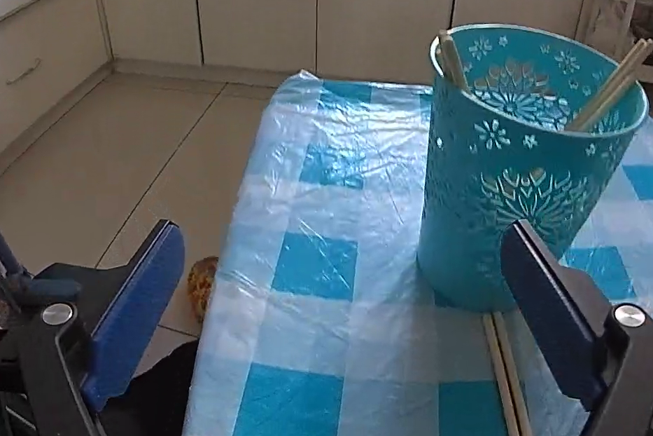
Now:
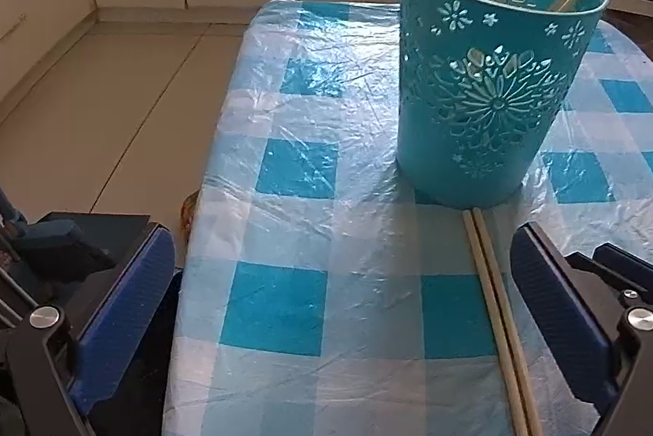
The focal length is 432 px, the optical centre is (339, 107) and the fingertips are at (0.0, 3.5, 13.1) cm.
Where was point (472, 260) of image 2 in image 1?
[491, 366]
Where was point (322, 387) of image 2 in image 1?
out of view
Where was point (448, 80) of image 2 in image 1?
[480, 196]
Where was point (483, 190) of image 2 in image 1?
[506, 295]
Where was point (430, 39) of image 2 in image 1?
[465, 155]
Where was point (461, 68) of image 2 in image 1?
[495, 186]
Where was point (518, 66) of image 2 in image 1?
[554, 186]
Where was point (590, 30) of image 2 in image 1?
[627, 143]
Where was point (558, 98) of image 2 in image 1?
[589, 209]
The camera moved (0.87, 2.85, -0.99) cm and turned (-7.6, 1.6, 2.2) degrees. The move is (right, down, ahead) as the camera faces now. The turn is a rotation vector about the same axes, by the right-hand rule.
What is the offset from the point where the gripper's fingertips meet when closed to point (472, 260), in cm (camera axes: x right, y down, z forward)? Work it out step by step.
Same point in image 1: (491, 366)
Lens distortion: too large to triangulate
Estimated depth ≈ 25.2 cm
Right of the camera ≈ 8.4 cm
Down from the camera ≈ 9.7 cm
Offset = (right, down, depth) - fingertips = (8.4, 9.7, 25.2) - (0.0, 3.5, 13.1) = (8.4, 6.2, 12.1) cm
Between the fingers? no
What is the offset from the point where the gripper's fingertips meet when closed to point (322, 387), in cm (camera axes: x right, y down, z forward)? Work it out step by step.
Same point in image 1: out of view, so can't triangulate
Estimated depth ≈ 18.7 cm
Right of the camera ≈ -0.9 cm
Down from the camera ≈ 14.3 cm
Offset = (right, down, depth) - fingertips = (-0.9, 14.3, 18.7) - (0.0, 3.5, 13.1) = (-0.9, 10.8, 5.6) cm
Between the fingers? no
